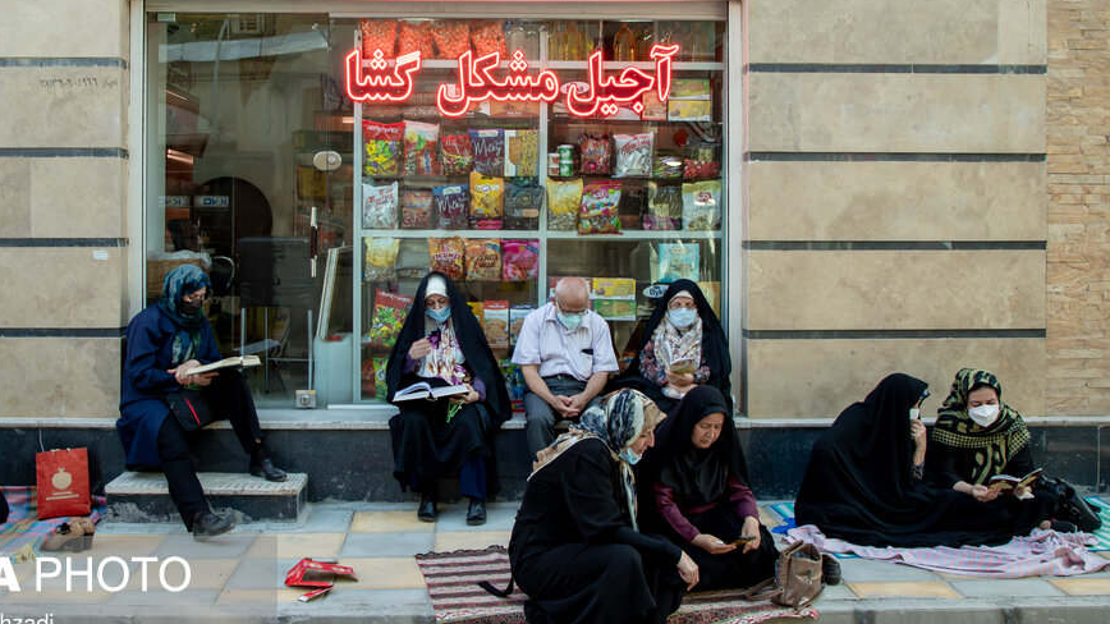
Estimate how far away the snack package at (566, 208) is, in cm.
703.5
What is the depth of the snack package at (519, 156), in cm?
703.5
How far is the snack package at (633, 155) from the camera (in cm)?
706.2
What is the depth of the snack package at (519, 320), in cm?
707.4
